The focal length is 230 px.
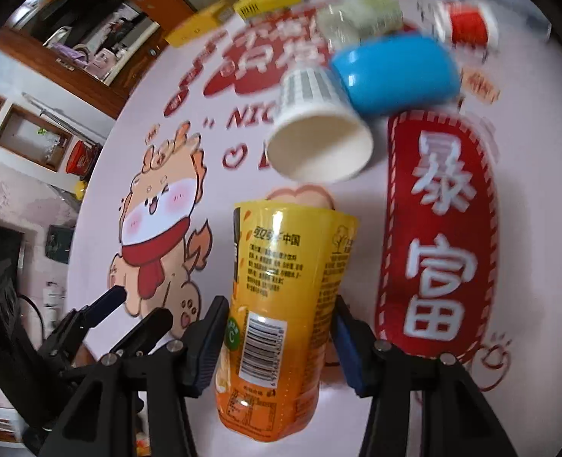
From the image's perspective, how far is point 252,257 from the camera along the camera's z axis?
0.09 m

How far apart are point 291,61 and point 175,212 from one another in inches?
9.44

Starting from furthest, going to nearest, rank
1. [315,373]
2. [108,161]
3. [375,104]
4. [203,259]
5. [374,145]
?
[108,161], [203,259], [374,145], [375,104], [315,373]

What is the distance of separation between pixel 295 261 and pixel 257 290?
0.063 ft

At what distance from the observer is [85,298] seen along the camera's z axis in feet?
1.02

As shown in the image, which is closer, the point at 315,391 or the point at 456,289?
the point at 315,391

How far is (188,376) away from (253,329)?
34mm

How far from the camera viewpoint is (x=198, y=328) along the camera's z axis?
88 millimetres

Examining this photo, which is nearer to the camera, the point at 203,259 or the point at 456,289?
the point at 456,289

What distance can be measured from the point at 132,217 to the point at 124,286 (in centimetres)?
9.9

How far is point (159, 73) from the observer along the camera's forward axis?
0.43m

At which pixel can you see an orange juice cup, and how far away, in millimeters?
(280, 312), 86 millimeters

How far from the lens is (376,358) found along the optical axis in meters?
0.07

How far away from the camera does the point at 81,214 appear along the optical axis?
1.325 feet

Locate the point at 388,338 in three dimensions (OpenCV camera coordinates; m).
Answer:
(0.074, 0.075, 0.135)

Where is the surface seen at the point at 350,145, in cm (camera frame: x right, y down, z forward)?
(5.0, -6.0, 15.3)

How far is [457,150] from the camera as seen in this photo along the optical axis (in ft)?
0.47

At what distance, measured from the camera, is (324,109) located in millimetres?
120
